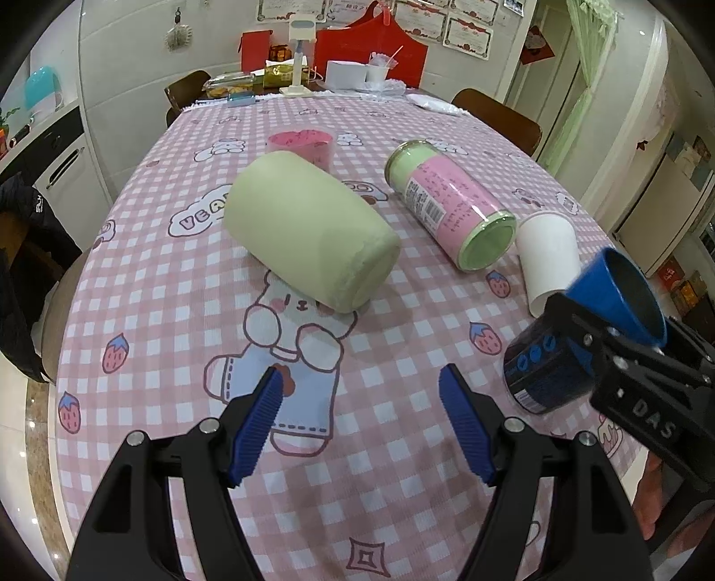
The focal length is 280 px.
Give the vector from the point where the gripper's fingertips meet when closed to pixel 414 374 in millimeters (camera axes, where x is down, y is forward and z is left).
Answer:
(14, 42, -35)

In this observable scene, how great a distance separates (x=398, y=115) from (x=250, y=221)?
1.733 feet

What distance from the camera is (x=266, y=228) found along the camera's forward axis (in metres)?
0.15

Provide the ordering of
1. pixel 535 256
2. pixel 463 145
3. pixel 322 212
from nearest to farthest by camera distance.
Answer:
pixel 322 212 < pixel 535 256 < pixel 463 145

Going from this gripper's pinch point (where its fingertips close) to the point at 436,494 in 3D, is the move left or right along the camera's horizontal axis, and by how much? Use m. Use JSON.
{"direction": "right", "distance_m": 0.045}

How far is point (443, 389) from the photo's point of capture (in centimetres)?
11.4

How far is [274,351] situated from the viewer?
0.547 ft

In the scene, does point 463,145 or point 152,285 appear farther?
point 463,145

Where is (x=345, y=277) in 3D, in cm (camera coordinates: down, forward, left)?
(-1.1, 14.5, 0.8)

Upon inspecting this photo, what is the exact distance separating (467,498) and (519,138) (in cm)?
93.8

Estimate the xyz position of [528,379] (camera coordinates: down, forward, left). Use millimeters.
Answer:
(52, 150, -109)

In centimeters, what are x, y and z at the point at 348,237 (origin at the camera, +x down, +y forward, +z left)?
(-3.3, 14.4, 0.6)

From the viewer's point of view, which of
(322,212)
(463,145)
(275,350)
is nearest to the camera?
(322,212)

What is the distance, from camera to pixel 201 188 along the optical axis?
25.6cm

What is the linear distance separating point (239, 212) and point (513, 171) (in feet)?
1.65

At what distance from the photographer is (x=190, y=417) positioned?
0.13 meters

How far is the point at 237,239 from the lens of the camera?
0.574 feet

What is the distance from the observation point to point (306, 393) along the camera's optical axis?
15.5 centimetres

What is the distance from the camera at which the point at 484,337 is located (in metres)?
0.20

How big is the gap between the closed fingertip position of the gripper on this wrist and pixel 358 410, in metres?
0.04

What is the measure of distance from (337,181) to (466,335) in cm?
14.4

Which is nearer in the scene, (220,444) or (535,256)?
(220,444)

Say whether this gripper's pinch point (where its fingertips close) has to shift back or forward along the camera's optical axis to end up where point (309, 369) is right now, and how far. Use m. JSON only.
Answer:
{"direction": "forward", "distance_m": 0.034}

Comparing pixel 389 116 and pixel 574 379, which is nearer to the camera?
pixel 574 379

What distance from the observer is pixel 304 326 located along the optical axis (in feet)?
0.59

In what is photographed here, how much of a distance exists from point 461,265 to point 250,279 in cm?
16.8

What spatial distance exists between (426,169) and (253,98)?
20.07 inches
